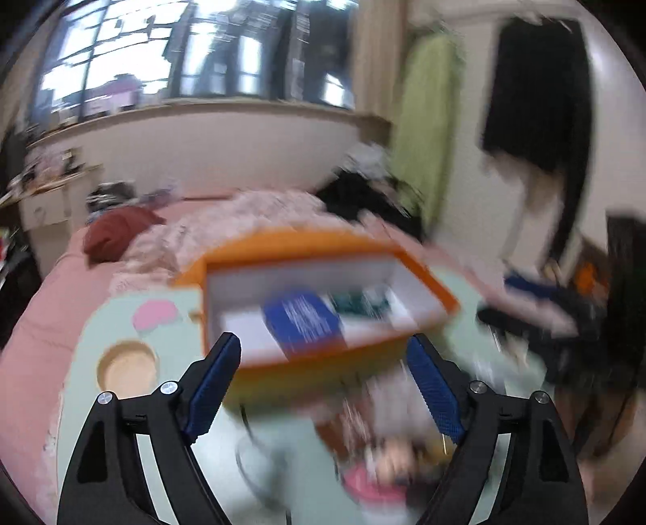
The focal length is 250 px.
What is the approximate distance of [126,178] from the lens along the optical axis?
1014mm

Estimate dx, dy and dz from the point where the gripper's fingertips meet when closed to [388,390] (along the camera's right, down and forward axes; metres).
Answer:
(0.052, 0.059, 0.043)

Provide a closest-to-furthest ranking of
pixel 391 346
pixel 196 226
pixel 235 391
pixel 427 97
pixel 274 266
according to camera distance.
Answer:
pixel 235 391 < pixel 391 346 < pixel 274 266 < pixel 196 226 < pixel 427 97

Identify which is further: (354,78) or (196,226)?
(354,78)

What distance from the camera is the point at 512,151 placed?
655 mm

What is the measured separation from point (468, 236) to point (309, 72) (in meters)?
1.34

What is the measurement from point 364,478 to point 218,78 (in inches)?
65.68

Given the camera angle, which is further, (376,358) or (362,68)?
(362,68)

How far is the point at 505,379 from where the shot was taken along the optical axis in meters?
0.22

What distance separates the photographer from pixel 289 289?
27.1 centimetres

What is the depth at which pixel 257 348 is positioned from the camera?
0.23 m

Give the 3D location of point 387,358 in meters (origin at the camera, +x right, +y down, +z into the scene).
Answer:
(0.058, 0.076, 0.204)

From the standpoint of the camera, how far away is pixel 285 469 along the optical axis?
0.456ft

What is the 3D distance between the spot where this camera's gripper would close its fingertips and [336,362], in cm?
5.2

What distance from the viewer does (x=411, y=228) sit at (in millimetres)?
1113

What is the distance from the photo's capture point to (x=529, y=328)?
0.10 metres

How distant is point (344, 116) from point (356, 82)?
23.6 cm

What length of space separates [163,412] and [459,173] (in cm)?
130.5

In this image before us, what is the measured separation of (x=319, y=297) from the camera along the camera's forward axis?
0.905 feet

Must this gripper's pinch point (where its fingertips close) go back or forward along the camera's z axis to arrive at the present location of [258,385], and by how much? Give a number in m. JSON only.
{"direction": "forward", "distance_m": 0.030}

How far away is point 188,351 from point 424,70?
144.1 centimetres

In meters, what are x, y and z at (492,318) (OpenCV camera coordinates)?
(0.105, 0.029, 0.124)

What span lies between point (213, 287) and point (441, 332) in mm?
239

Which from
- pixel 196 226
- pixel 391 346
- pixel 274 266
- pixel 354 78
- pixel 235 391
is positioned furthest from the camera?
pixel 354 78

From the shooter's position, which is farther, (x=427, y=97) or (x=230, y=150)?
(x=230, y=150)

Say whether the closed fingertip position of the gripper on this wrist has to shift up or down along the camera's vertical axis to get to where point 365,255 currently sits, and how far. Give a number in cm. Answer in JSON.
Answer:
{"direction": "up", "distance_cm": 5.4}

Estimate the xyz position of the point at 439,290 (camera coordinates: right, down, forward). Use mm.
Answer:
(129, 22, 253)
